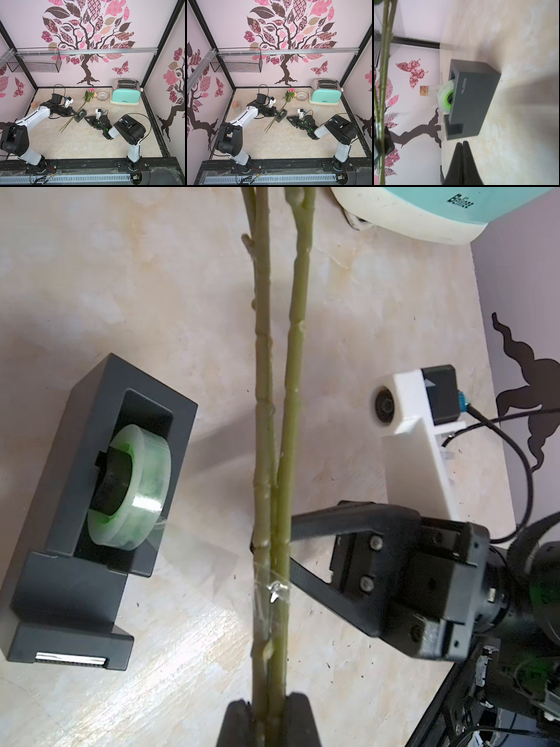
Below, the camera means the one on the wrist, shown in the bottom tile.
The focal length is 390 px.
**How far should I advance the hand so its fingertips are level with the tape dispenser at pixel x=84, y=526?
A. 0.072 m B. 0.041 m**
A

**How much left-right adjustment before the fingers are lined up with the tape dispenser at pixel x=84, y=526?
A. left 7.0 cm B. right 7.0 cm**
A

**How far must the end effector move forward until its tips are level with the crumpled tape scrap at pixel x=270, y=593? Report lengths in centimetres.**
0.7 cm

